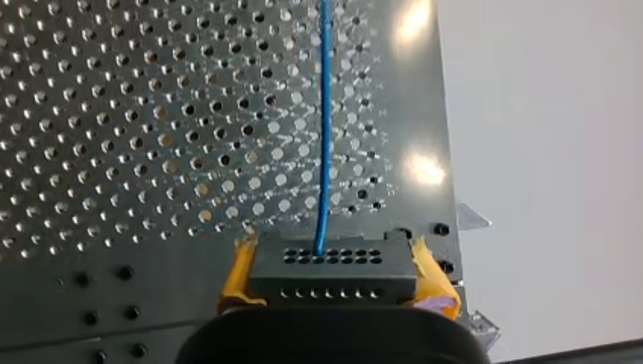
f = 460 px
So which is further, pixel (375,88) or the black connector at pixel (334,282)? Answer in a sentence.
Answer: I think pixel (375,88).
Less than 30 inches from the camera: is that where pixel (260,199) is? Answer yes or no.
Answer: Yes.
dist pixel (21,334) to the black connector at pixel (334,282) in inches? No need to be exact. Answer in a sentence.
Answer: The distance is about 13 inches.
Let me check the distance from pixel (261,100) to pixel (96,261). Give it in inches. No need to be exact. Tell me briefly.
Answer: About 7 inches apart.
